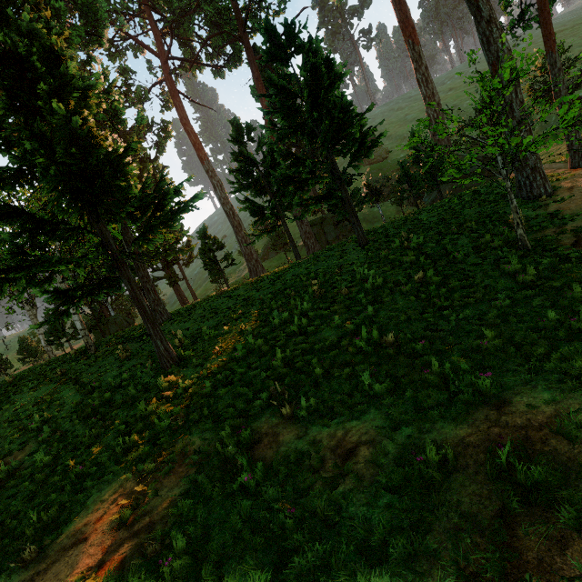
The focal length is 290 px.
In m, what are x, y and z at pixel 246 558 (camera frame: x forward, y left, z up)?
(3.49, 0.53, -3.21)

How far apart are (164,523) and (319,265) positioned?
40.8 feet

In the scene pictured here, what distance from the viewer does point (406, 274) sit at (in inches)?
407

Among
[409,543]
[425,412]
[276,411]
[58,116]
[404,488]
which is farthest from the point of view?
[58,116]

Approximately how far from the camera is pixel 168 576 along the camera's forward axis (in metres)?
3.54

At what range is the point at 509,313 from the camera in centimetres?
661

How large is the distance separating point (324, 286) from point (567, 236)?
25.7 feet

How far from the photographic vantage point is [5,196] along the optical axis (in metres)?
13.1

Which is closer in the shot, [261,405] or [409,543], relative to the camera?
[409,543]

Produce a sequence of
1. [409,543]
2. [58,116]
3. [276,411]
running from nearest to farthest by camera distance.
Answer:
[409,543] → [276,411] → [58,116]

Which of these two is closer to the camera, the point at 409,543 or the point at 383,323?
the point at 409,543

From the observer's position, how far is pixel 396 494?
354 cm

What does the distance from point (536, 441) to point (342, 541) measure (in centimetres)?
257

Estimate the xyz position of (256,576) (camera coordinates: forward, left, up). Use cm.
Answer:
(312, 37, -306)

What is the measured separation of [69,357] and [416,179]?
2366cm

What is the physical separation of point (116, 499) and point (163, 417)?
6.19ft

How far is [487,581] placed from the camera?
242 cm

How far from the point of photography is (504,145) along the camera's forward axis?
7578 mm

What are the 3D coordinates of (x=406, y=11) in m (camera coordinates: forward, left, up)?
(27.14, -10.81, 26.08)

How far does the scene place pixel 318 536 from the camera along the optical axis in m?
3.37

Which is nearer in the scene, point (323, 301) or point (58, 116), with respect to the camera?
point (58, 116)

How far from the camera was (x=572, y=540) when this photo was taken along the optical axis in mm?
2459

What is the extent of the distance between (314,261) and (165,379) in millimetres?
9534
